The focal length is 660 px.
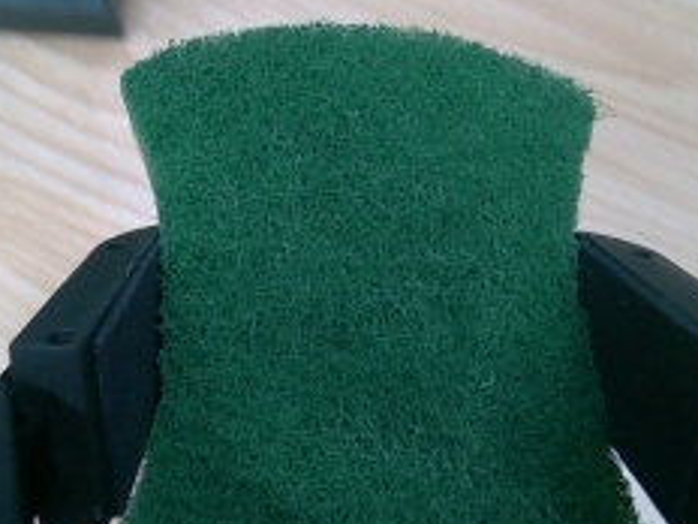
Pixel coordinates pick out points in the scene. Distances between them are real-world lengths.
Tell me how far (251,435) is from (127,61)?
0.607 ft

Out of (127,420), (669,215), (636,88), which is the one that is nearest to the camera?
(127,420)

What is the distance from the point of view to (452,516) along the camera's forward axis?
0.251 ft

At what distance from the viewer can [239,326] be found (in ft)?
0.273

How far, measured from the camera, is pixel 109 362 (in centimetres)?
6.9

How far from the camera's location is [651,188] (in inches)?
8.50

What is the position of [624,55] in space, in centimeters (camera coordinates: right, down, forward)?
(9.9, -7.5, 23.9)

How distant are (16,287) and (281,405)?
14.1 cm

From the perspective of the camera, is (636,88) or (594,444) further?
(636,88)

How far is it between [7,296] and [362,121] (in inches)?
5.67

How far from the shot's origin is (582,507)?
0.079m

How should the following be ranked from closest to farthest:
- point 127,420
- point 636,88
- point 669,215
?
point 127,420
point 669,215
point 636,88

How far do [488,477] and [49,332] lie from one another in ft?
0.171

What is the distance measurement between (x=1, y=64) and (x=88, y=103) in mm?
38

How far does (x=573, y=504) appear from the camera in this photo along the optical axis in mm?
79

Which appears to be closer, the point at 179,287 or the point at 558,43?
the point at 179,287

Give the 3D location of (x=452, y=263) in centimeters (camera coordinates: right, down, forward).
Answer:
(1.3, 0.0, 8.4)

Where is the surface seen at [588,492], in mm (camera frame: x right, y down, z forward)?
(28, 27, 80)

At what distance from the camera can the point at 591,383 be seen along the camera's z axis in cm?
8.5

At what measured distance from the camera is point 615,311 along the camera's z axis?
8.3cm

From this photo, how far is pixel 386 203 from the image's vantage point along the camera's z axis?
8.6cm

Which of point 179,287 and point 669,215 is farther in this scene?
point 669,215
